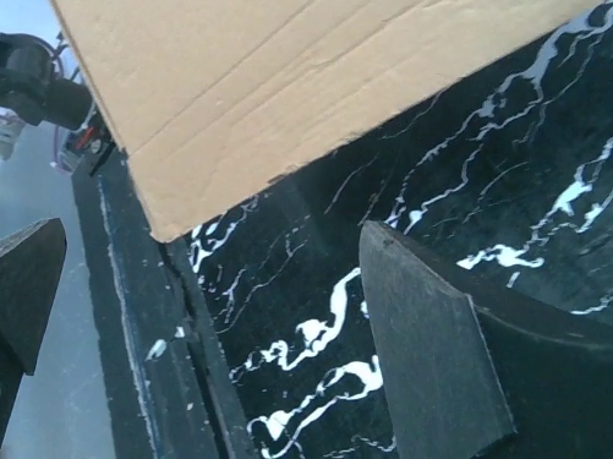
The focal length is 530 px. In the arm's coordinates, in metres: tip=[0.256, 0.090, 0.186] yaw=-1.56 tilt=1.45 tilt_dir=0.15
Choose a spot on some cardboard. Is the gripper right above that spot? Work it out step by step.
Cardboard: pixel (279, 0)
Spot straight below the gripper: (488, 325)
Error right in the image: about 0.000 m
Error up in the image: about 0.118 m
Image right, in the arm's axes = (cos(yaw), sin(yaw)) = (cos(-1.56), sin(-1.56)) = (0.011, -1.000)
Image up, in the arm's axes = (-sin(yaw), cos(yaw)) = (1.000, 0.011)
Move = error right * image right + error up * image up = 0.000 * (0.011, -1.000) + 0.118 * (1.000, 0.011) = (0.118, 0.001) m
New position = tip + move = (0.256, 0.090) + (0.118, 0.001) = (0.374, 0.091) m
Distance to move = sqrt(0.118^2 + 0.001^2) = 0.118 m
Lined up (within 0.02 m)? 0.118 >= 0.02, so no
